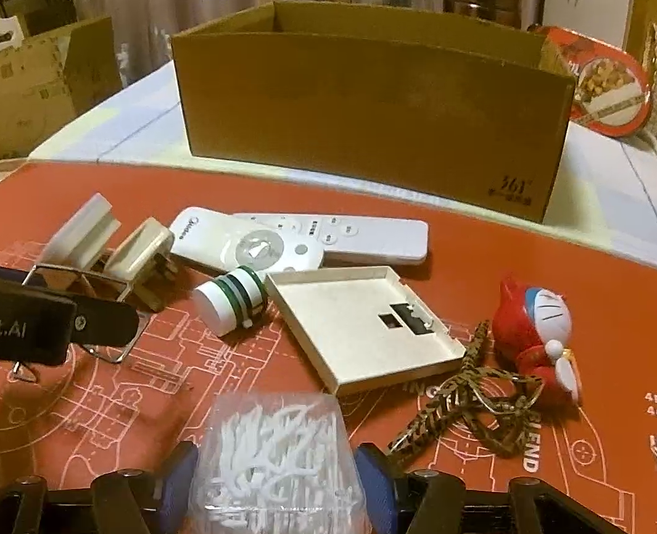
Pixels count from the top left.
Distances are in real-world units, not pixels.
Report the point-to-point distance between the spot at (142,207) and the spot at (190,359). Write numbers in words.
Nineteen centimetres
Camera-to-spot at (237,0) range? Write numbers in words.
One hundred forty-eight centimetres
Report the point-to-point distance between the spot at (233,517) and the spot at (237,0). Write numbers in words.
One hundred seventy-seven centimetres
